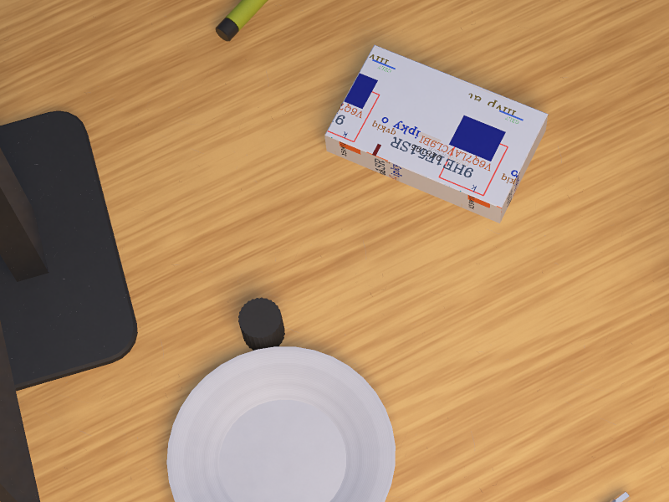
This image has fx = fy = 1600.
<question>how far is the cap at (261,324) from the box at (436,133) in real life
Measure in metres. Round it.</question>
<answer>about 0.2 meters</answer>
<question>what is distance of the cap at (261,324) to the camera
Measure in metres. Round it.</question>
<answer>about 1.2 meters</answer>
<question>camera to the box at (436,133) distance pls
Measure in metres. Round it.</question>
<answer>about 1.2 meters</answer>
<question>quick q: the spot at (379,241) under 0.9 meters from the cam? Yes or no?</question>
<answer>no</answer>
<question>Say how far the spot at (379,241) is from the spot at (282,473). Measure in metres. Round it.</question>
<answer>about 0.2 meters</answer>
